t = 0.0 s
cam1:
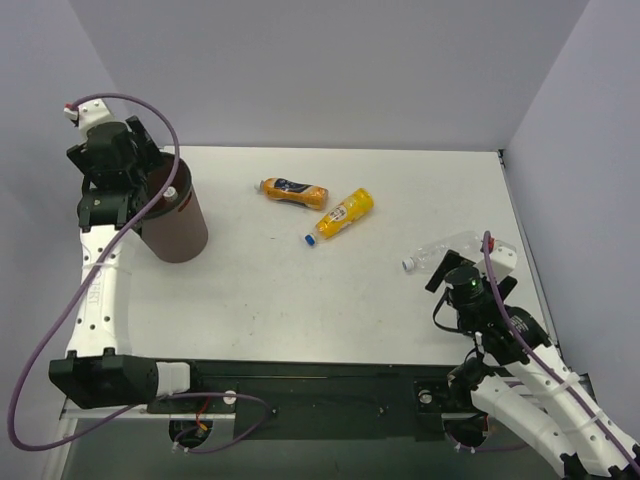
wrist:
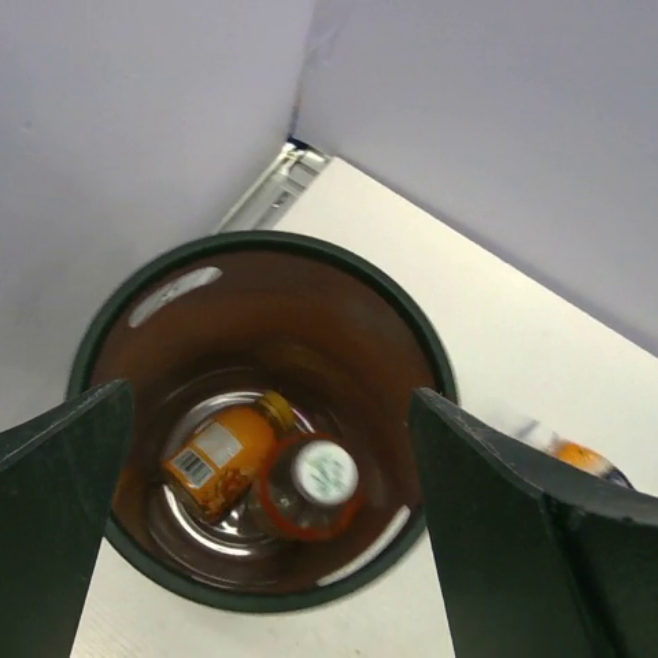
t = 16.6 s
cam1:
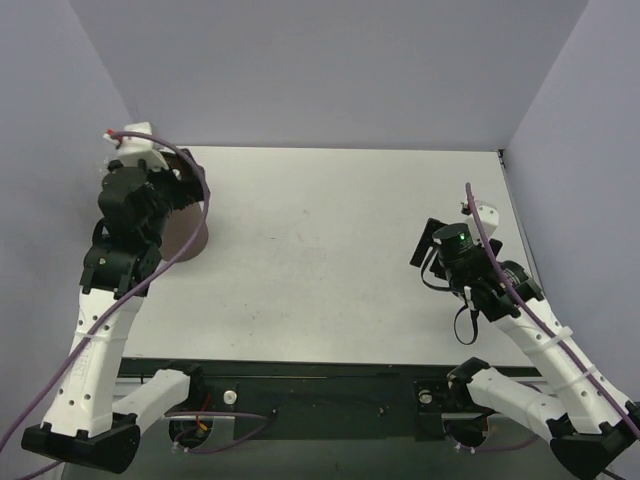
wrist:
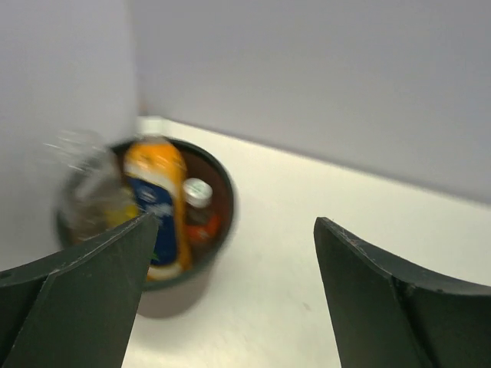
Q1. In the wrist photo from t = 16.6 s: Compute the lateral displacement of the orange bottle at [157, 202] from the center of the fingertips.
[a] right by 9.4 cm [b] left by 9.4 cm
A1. b

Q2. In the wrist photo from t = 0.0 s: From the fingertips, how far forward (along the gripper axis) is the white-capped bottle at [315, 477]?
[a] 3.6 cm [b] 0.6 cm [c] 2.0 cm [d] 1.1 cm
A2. a

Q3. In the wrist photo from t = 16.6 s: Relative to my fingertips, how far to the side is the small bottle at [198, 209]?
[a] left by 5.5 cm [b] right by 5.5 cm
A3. a

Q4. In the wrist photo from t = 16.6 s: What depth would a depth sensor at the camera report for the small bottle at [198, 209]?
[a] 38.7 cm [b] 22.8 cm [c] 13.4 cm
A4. a

